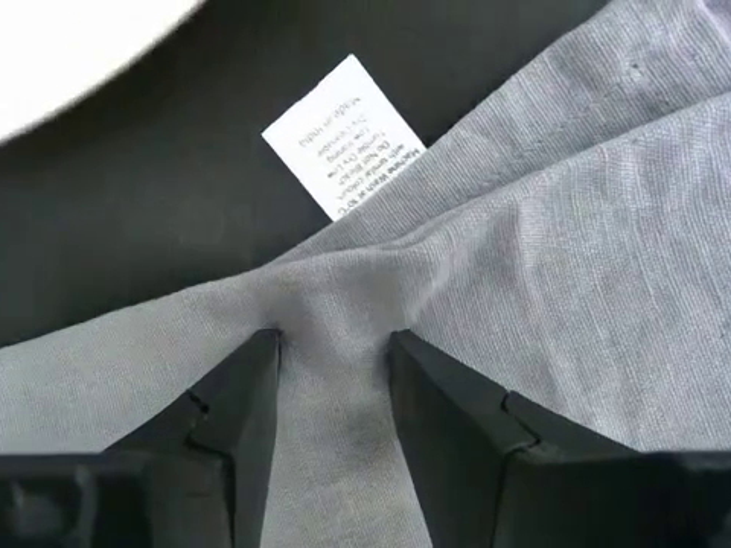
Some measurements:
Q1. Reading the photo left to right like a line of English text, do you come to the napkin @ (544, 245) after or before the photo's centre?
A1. after

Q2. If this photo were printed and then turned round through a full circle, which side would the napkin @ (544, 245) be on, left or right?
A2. right

